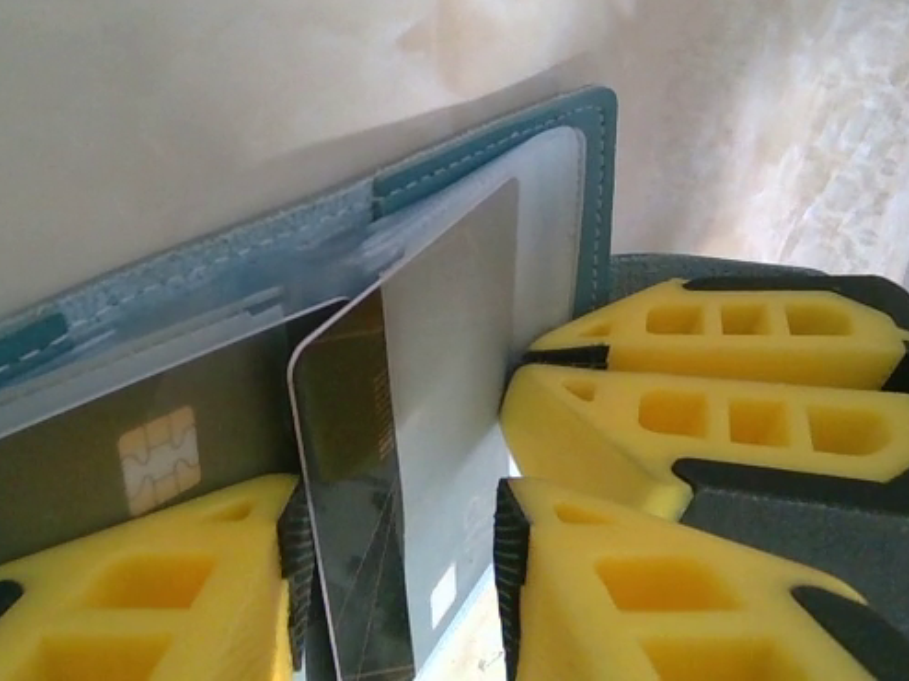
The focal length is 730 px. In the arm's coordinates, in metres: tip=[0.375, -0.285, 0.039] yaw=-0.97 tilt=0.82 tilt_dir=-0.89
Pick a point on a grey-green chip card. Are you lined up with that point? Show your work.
Grey-green chip card: pixel (43, 488)
Going straight down, the gripper lands at: (365, 483)
Offset right in the image ≈ -0.037 m
Offset up in the image ≈ 0.020 m
Image right, in the arm's axes = (cos(yaw), sin(yaw)) = (cos(-0.97), sin(-0.97)) = (0.565, -0.825)
Image up, in the arm's axes = (-sin(yaw), cos(yaw)) = (0.825, 0.565)
Move = offset right × image right + offset up × image up = -0.037 × (0.565, -0.825) + 0.020 × (0.825, 0.565) = (-0.004, 0.042) m
Goal = tip + move = (0.375, -0.285) + (-0.004, 0.042) = (0.371, -0.243) m
Length of the move = √((-0.004)² + 0.042²) = 0.042 m
Lined up (within 0.02 m)? 0.042 ≥ 0.02, so no
